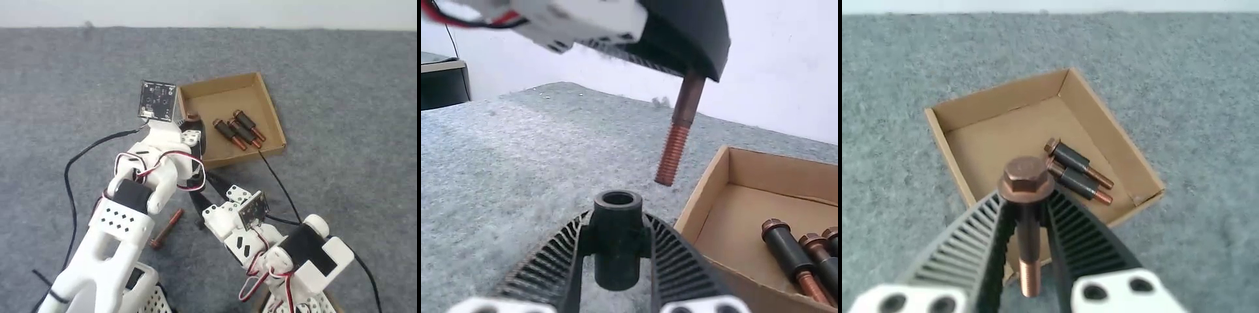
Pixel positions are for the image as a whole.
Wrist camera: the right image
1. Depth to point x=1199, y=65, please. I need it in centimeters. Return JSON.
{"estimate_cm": 44.1}
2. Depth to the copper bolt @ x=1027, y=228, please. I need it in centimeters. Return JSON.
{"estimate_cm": 11.8}
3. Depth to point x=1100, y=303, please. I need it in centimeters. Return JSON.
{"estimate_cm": 6.9}
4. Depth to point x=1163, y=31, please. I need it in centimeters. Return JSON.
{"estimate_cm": 47.7}
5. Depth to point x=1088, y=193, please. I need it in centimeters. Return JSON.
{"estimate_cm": 26.8}
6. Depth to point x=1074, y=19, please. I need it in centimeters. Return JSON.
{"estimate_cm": 45.0}
